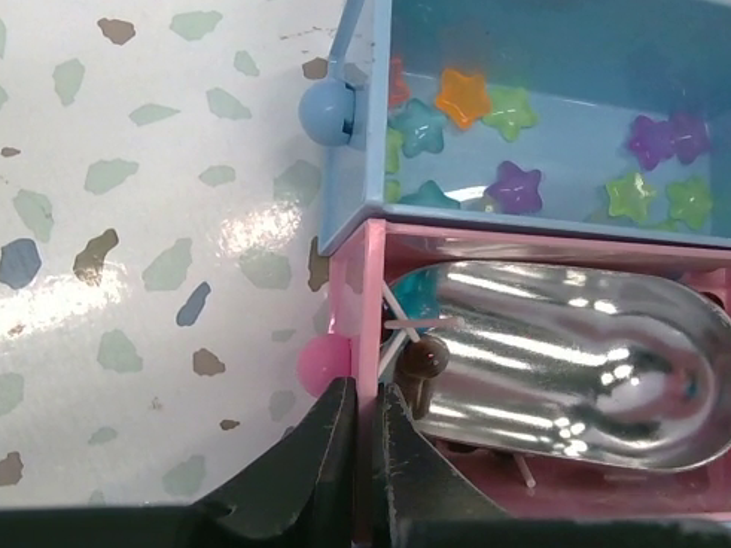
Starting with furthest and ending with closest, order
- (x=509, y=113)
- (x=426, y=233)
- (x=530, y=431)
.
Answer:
(x=509, y=113) > (x=530, y=431) > (x=426, y=233)

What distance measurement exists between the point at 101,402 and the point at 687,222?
227 millimetres

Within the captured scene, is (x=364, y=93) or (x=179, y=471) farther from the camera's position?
(x=179, y=471)

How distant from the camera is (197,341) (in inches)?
7.69

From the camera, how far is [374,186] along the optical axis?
12.6 centimetres

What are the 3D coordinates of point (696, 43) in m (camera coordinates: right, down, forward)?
(0.110, -0.077, 0.189)

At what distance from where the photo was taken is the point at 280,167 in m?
0.205

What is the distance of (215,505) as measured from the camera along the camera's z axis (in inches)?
2.88

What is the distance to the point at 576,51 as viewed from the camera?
7.74 inches

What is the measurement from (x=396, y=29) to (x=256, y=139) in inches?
2.34

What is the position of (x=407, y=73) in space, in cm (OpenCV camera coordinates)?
(1.5, -7.3, 21.3)

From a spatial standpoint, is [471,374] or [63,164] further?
[63,164]

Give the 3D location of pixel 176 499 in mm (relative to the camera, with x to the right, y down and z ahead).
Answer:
(-62, 74, 191)

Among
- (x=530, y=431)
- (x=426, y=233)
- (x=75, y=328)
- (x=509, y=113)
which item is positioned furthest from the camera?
(x=509, y=113)

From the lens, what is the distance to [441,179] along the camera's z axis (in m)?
0.209

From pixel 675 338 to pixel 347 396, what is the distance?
10.2 cm

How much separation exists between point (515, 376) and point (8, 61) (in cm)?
18.5

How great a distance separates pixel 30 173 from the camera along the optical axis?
0.189m

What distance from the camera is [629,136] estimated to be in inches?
9.01

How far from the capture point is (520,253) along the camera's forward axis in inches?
6.23

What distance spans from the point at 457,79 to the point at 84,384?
0.165m

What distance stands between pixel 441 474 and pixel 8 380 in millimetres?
157

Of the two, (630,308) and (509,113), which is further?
(509,113)
